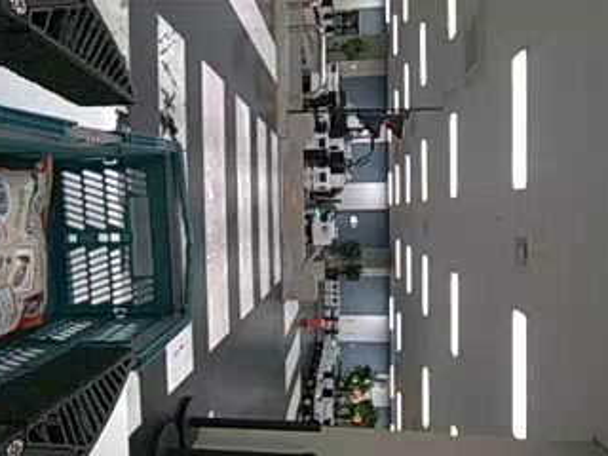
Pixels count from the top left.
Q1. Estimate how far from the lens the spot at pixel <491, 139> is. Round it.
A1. Somewhere near 471 cm.

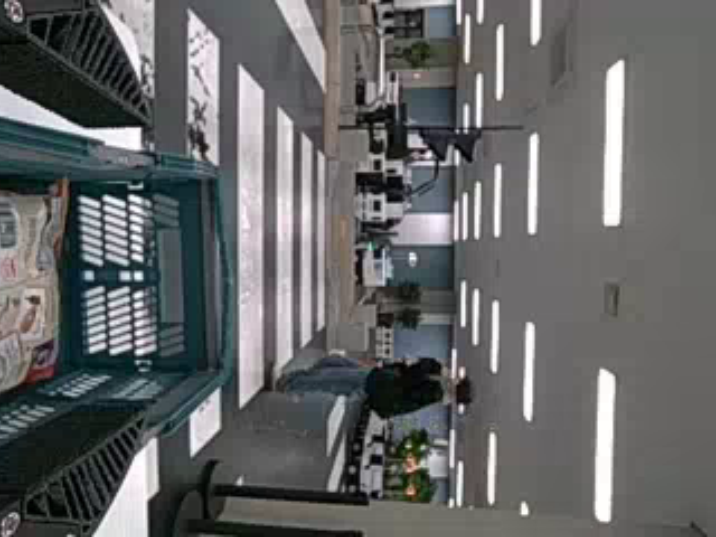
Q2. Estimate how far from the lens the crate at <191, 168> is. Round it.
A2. Somewhere near 39 cm.

